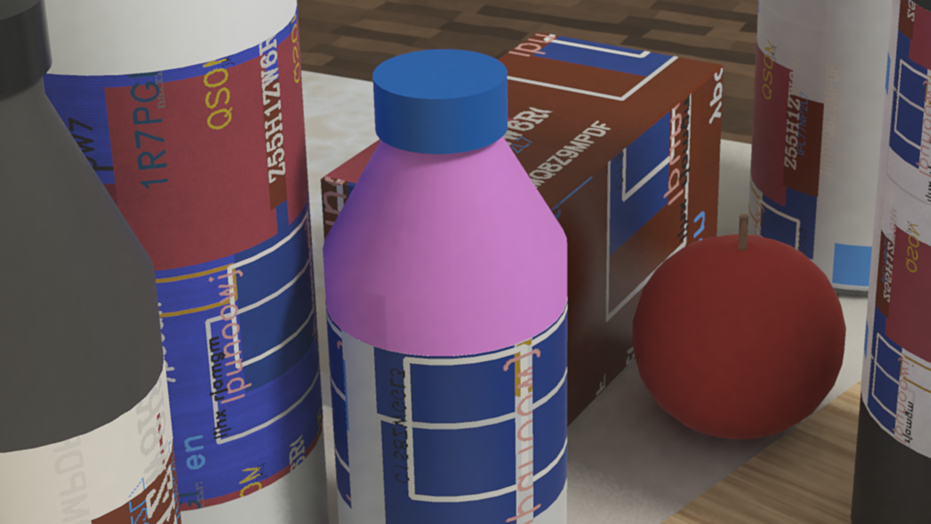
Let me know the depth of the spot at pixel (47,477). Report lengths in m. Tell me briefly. About 0.357 m from the camera.
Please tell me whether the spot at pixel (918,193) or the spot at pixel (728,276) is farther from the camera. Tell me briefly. Looks like the spot at pixel (728,276).
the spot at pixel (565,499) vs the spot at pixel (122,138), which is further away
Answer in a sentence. The spot at pixel (565,499) is further.
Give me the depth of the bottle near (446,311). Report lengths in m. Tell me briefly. 0.433 m, roughly.
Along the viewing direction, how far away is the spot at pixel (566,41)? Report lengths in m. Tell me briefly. Close to 0.634 m.
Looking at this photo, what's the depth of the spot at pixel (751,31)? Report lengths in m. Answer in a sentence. It's about 3.420 m away.
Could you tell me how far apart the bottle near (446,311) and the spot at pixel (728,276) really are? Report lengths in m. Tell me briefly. ~0.126 m
